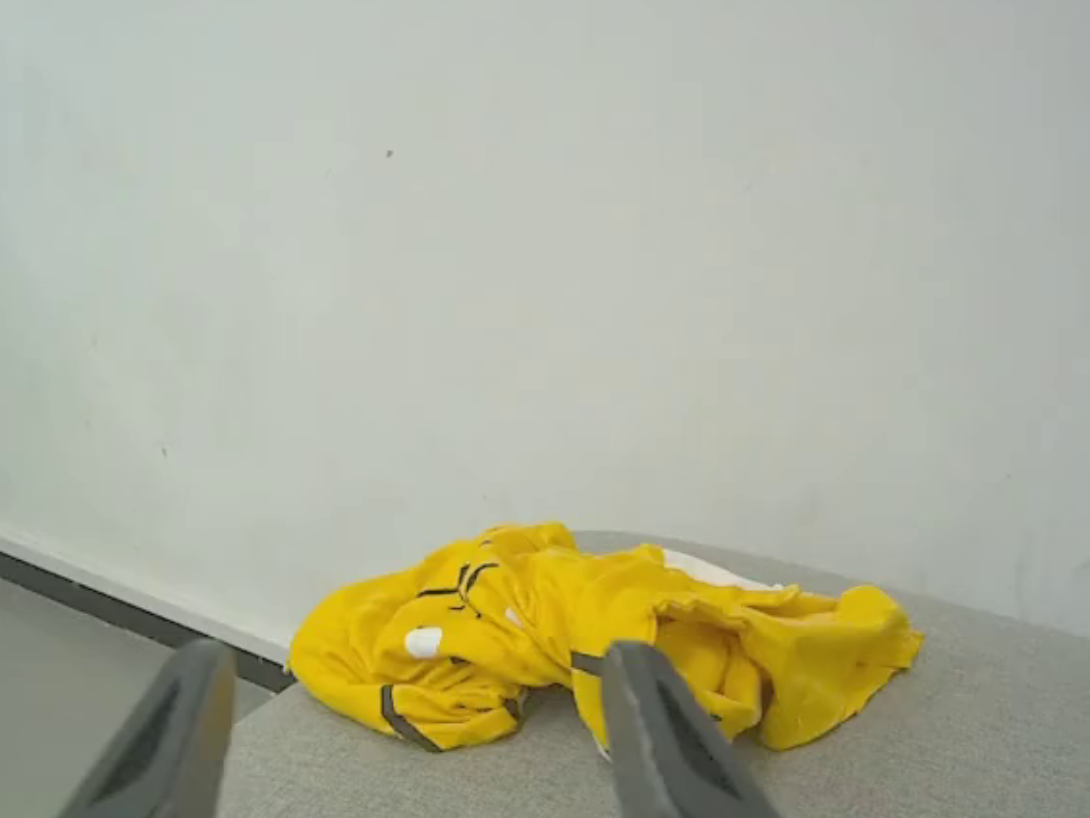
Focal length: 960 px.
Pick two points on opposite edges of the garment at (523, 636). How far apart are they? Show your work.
Real span ≈ 28.9 cm
Opposite edges: (294, 638), (919, 635)
Span in pixels = √((919 - 294)² + (638 - 635)²) = 625 px
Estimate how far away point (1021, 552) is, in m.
0.633
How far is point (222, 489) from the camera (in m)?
1.067
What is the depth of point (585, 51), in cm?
68.2
